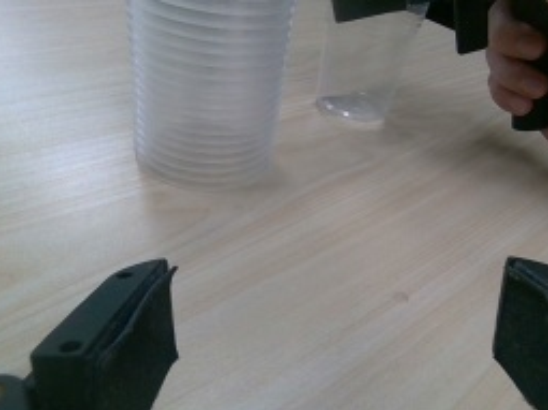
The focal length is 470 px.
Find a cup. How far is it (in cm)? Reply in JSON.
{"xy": [209, 44], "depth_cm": 18.0}
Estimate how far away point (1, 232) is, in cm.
18.4
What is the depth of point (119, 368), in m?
0.073
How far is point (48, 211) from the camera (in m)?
0.198
